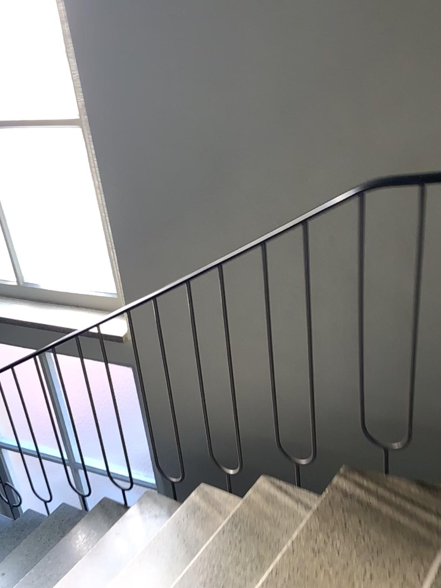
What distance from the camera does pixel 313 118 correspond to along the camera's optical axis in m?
2.02

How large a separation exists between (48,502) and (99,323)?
1.39m

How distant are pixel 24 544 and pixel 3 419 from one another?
3.65ft

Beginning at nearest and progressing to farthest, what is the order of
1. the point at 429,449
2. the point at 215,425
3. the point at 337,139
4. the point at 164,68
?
the point at 337,139, the point at 164,68, the point at 429,449, the point at 215,425

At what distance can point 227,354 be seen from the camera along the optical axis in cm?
261

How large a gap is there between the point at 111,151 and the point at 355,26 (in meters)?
0.99

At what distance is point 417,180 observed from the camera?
1.97m

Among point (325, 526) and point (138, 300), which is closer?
point (325, 526)

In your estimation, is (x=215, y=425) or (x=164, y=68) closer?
(x=164, y=68)

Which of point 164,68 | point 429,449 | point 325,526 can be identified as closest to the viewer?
point 325,526

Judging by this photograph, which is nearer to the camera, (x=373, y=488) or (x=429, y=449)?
(x=373, y=488)

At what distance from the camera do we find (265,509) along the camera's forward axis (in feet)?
6.75

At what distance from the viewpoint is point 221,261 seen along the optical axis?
2.41 metres

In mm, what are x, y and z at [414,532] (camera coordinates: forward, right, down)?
(1710, 530, 650)

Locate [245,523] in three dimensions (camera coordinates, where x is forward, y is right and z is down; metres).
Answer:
(2.02, 0.08, 0.74)

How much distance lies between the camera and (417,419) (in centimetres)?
234

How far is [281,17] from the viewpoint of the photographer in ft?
6.33

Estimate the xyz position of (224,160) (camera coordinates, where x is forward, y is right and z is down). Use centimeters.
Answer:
(222, 1, -46)

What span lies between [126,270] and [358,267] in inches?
38.7

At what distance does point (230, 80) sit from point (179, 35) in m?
0.22

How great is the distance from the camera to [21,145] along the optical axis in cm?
293

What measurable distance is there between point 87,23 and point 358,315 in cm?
138

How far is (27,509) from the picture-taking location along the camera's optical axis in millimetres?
3660
